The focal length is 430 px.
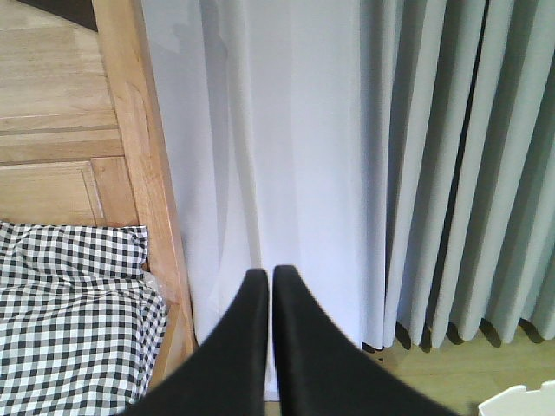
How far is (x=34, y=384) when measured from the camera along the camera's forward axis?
613 millimetres

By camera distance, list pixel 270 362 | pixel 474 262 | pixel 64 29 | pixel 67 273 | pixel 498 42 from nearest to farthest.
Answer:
pixel 270 362 → pixel 64 29 → pixel 67 273 → pixel 498 42 → pixel 474 262

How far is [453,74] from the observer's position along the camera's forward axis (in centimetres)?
94.3

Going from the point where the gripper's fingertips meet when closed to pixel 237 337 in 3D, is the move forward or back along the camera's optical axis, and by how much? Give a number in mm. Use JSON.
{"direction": "back", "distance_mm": 38}

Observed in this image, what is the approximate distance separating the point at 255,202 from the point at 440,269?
1.846ft

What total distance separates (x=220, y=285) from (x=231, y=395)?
105.8cm

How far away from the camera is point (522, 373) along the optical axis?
1208 mm

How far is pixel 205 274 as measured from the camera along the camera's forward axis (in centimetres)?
107.1

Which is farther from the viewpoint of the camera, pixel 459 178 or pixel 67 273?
pixel 459 178

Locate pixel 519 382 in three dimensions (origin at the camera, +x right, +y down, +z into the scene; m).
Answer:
(0.685, 0.526, 1.187)

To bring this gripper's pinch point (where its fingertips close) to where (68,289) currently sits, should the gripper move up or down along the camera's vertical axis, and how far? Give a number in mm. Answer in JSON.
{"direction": "down", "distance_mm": 144}

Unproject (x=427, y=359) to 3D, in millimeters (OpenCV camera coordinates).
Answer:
(467, 494, 1271)

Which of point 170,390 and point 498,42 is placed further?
point 498,42

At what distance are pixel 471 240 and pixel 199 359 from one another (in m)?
1.224

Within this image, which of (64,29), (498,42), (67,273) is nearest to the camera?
(64,29)

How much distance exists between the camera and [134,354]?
68.1 centimetres

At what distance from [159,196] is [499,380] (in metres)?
1.051

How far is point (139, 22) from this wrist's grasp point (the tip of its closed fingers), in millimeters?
688

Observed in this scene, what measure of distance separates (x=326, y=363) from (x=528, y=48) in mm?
1051

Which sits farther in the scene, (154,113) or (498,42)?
(498,42)

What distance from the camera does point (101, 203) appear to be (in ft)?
2.751

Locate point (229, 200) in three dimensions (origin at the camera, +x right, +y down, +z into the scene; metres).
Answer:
(-0.090, 0.025, 1.004)

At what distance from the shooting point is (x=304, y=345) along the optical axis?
80mm

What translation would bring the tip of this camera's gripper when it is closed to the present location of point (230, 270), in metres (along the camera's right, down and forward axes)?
(-0.094, 0.171, 0.954)

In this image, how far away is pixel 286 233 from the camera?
1008mm

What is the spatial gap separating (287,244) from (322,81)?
1.275 feet

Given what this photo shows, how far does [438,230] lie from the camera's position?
110.1cm
